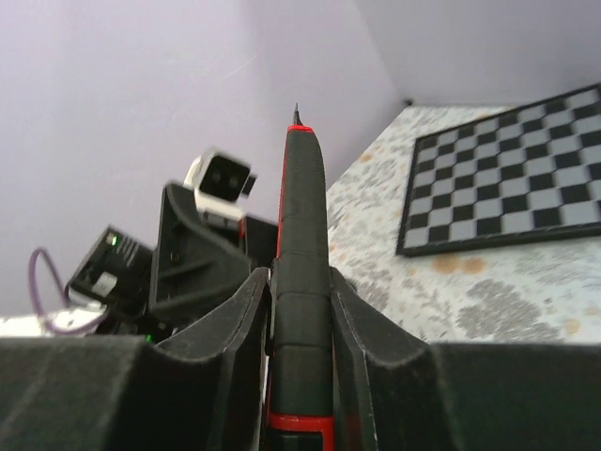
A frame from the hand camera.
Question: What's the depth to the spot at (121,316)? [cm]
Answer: Close to 34.2 centimetres.

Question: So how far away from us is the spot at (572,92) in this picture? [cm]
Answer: Depth: 61.7 centimetres.

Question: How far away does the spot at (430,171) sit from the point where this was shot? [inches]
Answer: Somewhere near 26.8 inches.

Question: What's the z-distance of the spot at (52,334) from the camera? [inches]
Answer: Depth: 15.1 inches.

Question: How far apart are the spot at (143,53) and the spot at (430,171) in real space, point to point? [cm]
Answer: Around 55.2 centimetres, point to point.

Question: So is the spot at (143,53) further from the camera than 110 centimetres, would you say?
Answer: No.

